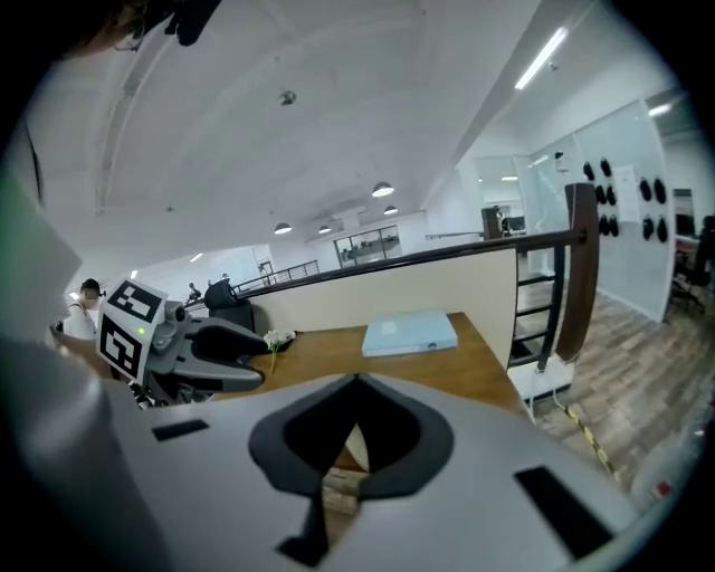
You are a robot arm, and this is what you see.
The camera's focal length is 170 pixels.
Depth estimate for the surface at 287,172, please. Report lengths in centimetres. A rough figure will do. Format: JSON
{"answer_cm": 324}
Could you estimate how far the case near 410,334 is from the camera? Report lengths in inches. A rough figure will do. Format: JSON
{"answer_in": 23}
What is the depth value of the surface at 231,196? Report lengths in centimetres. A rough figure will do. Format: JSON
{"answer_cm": 319}
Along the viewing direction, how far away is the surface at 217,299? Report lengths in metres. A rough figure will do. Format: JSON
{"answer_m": 0.87}
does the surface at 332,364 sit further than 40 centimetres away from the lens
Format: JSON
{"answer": true}
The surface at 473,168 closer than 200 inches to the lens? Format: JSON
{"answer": true}
